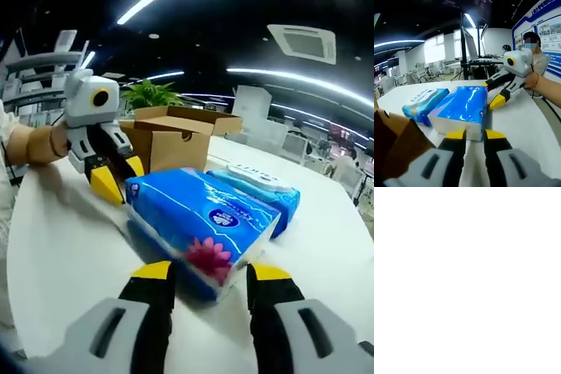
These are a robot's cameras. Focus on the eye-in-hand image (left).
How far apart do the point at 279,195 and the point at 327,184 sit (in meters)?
0.652

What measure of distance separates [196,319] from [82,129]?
24.2 cm

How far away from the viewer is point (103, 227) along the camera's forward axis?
0.164 meters

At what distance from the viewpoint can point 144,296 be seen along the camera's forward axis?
6.4 centimetres

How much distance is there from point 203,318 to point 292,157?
257.1 cm

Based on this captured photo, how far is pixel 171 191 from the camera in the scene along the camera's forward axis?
14.0cm

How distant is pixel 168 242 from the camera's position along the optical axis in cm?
12.1

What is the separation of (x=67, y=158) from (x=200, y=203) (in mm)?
399

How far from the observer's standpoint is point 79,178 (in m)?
0.256

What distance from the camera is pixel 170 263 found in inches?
3.96

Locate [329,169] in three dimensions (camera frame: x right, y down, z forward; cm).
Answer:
(233.5, -30.9, 193.5)

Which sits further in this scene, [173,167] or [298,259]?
[173,167]

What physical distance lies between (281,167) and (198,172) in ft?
1.944

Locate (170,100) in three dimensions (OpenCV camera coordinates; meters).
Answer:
(-0.107, -0.517, 0.877)

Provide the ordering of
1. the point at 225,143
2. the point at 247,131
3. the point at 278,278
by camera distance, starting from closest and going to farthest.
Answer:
the point at 278,278
the point at 225,143
the point at 247,131

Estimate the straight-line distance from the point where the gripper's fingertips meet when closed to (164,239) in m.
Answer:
0.047

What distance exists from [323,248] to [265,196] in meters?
0.133

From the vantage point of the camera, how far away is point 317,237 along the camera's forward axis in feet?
0.622

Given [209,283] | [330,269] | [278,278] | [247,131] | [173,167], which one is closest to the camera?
[278,278]

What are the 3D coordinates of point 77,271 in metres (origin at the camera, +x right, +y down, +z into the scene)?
(-0.098, 0.072, 0.104)

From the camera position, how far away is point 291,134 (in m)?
1.956

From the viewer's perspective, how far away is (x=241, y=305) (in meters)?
0.101

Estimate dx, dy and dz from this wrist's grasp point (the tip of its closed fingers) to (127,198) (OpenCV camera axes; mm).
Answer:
(-86, -45, 33)

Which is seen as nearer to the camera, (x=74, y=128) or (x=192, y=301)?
(x=192, y=301)

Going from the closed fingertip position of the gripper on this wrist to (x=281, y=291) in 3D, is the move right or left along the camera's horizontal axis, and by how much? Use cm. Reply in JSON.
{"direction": "right", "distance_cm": 2.3}

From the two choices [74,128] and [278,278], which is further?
[74,128]

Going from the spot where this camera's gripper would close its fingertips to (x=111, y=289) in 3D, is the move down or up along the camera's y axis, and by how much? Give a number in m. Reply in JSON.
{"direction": "down", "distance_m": 0.023}
